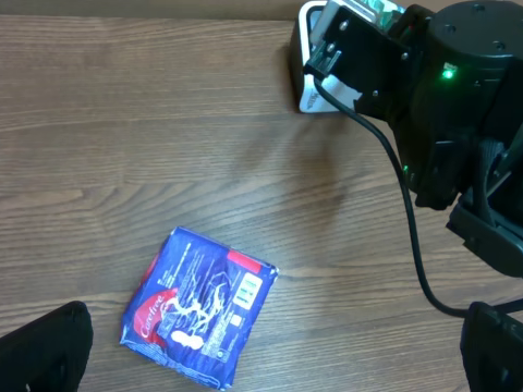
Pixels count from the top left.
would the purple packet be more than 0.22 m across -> No
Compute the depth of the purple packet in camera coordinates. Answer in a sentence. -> The estimated depth of the purple packet from the camera is 0.339 m.
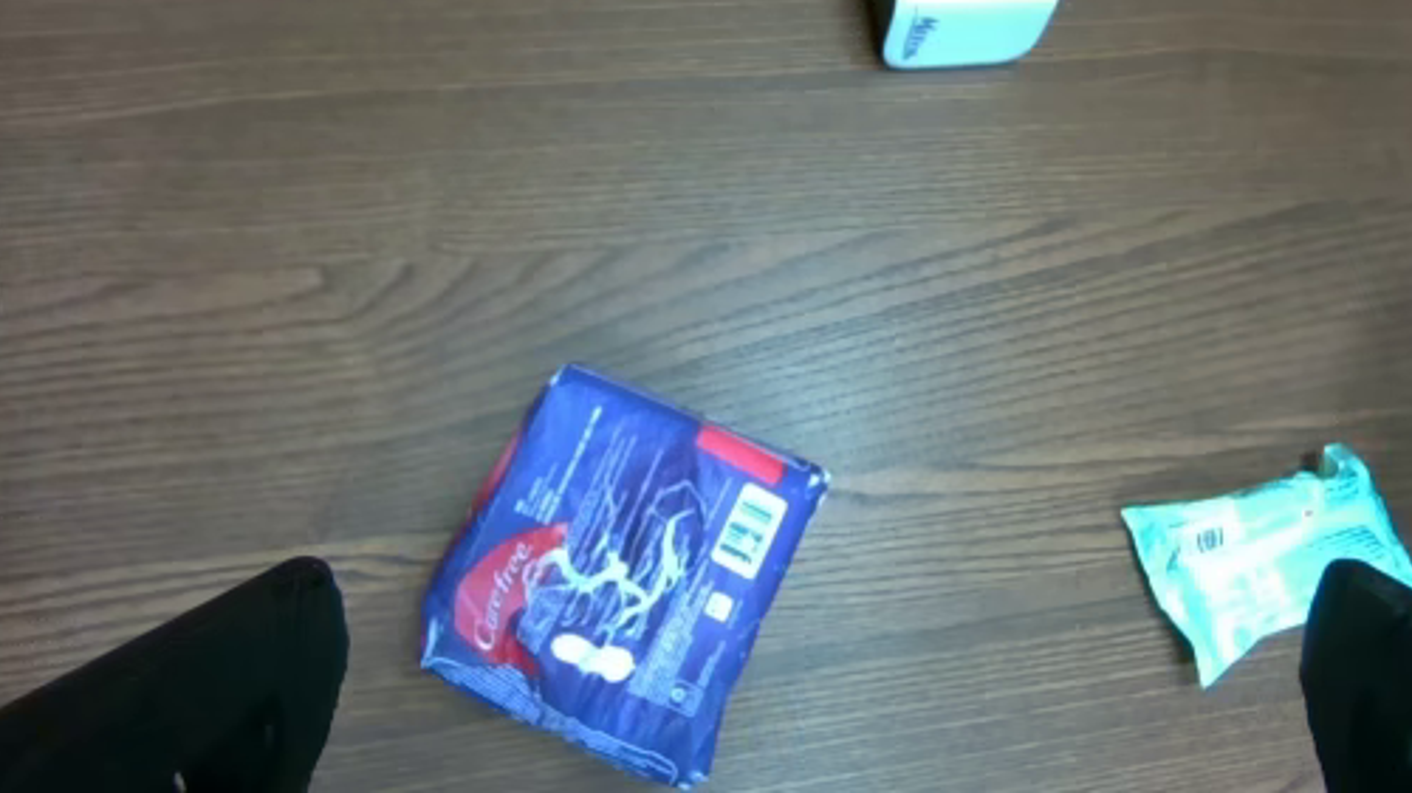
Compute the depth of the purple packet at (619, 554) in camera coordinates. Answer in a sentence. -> The estimated depth of the purple packet at (619, 554) from the camera is 0.343 m.
